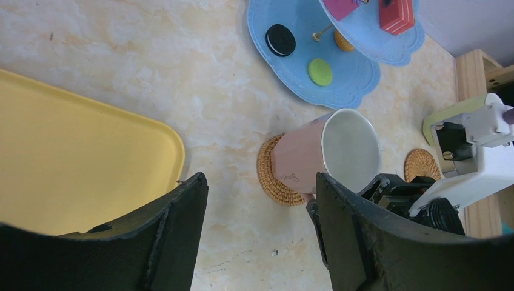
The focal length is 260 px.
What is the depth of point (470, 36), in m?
0.618
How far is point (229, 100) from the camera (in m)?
0.334
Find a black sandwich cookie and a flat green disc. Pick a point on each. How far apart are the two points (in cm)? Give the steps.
Black sandwich cookie: at (280, 40), depth: about 37.6 cm
Flat green disc: at (320, 72), depth: about 40.3 cm
Difference in the image plane: about 7.3 cm
Depth difference = 40.3 - 37.6 = 2.7 cm
Distance = sqrt(difference in the image plane^2 + depth difference^2) = sqrt(7.3^2 + 2.7^2) = 7.8 cm
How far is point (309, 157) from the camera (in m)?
0.246
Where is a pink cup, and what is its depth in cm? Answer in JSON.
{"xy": [300, 161], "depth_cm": 26.1}
